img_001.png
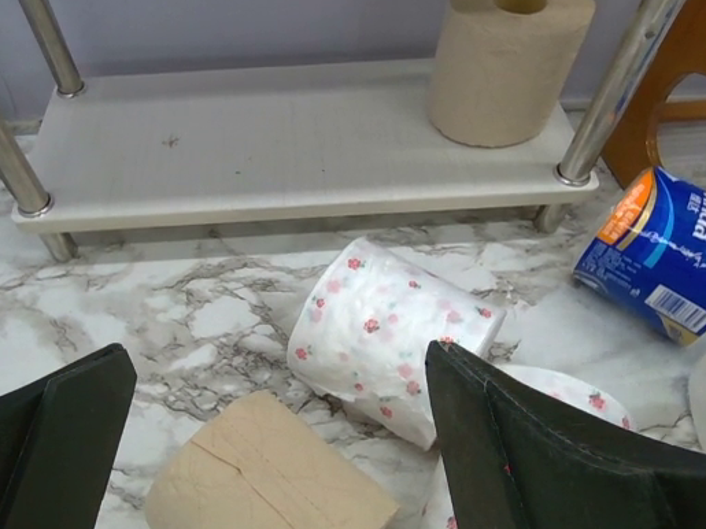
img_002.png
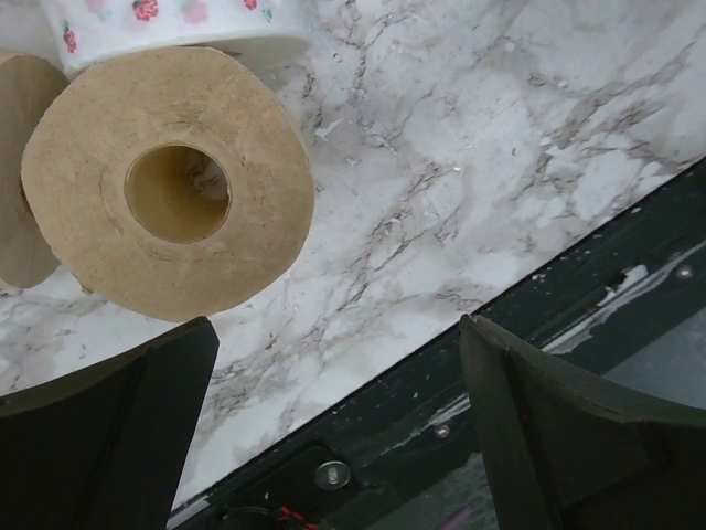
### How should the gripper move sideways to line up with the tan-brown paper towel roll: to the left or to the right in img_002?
left

